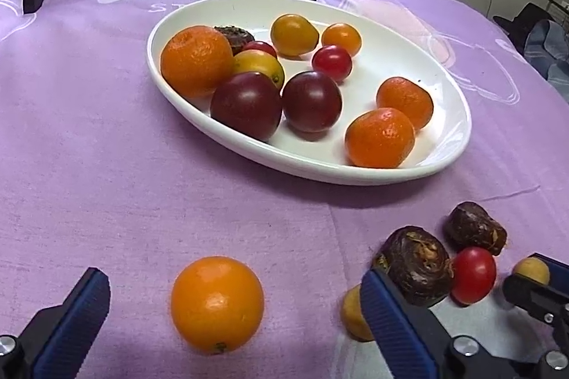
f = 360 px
### Does a push to the left in the image carry the big orange at [218, 298] away from or toward the red tomato at [472, 267]?
Away from

### Suppose the frame were flipped horizontally; would the big orange at [218, 298] then be rightward of the red tomato at [472, 267]?
Yes

